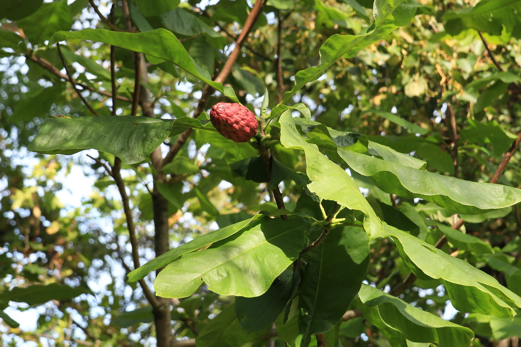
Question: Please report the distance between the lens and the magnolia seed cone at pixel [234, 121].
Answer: About 1.069 m

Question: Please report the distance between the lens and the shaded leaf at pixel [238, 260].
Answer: About 1.010 m

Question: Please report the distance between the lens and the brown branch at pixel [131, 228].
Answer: About 1.556 m

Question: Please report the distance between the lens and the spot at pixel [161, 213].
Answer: About 1.975 m

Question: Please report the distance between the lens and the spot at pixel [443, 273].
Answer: About 0.944 m

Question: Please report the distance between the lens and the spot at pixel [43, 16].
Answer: About 1.639 m

